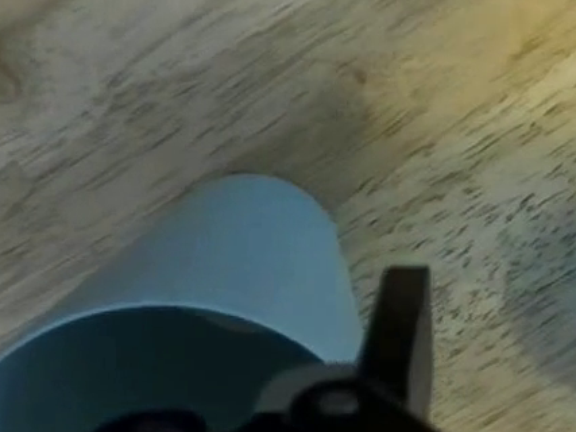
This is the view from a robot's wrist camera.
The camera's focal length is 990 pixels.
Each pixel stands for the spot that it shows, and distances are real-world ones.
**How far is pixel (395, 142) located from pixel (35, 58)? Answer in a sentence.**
My estimate is 10.8cm.

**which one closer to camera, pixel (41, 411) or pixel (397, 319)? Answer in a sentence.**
Pretty sure it's pixel (397, 319).

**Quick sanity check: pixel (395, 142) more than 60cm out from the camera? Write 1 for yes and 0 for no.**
0

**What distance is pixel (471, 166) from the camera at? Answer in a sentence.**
The camera is 31.2cm from pixel (471, 166).

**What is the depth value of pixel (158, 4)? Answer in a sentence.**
It's roughly 30.6cm from the lens.

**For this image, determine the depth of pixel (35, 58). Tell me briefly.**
Close to 31.5cm.

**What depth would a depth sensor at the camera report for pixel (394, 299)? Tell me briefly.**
Maybe 14.3cm.

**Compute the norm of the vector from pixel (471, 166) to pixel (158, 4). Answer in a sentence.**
I'd say 10.6cm.

